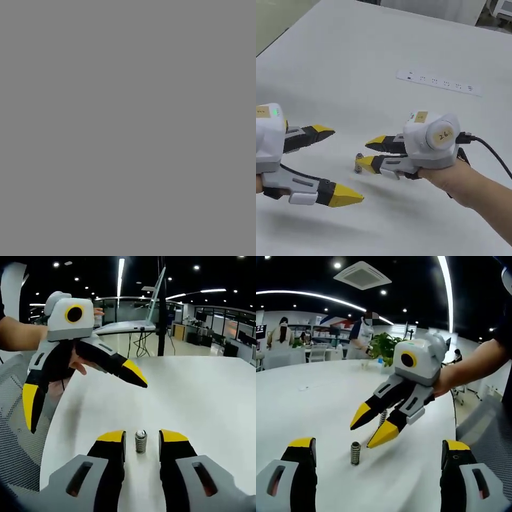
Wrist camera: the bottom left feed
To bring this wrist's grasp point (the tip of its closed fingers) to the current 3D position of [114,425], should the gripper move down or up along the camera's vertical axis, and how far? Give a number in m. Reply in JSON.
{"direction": "down", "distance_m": 0.023}

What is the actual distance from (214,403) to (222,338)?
5.588 metres

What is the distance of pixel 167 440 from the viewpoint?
81 mm

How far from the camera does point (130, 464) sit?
0.144 meters

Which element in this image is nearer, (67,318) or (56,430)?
(67,318)

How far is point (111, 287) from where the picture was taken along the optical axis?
3.831 metres

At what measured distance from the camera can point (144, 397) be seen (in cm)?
28.4

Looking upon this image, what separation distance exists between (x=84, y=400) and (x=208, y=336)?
5635mm

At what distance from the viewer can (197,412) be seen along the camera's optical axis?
22.1cm

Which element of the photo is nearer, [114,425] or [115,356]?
[115,356]

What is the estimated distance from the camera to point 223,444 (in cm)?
13.7

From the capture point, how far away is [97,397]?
0.287 metres

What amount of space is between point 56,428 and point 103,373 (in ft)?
0.850

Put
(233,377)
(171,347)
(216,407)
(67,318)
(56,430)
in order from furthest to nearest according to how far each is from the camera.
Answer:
(171,347) > (233,377) > (216,407) > (56,430) > (67,318)

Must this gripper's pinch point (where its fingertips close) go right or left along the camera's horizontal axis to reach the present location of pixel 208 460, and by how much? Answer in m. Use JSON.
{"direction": "right", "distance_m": 0.033}

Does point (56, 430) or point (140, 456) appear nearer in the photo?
point (140, 456)

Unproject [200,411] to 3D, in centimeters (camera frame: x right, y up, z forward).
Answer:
(17.0, -6.7, 22.3)

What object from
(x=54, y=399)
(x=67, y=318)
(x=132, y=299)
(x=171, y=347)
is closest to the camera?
(x=67, y=318)

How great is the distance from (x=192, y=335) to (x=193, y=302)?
2.486 metres

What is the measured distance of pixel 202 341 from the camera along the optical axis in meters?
3.911

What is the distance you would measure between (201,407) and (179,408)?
6.3 centimetres

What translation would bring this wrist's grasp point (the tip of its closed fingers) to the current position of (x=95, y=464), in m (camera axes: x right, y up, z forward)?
(-0.037, 0.010, -0.070)

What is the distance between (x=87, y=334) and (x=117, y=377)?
0.721 feet

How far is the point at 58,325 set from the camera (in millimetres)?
123

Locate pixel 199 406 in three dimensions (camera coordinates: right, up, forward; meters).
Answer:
(0.178, -0.057, 0.238)

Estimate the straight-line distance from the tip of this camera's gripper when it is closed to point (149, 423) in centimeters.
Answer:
9.3

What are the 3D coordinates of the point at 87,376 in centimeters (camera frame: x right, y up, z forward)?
(-14.9, 2.7, 39.1)
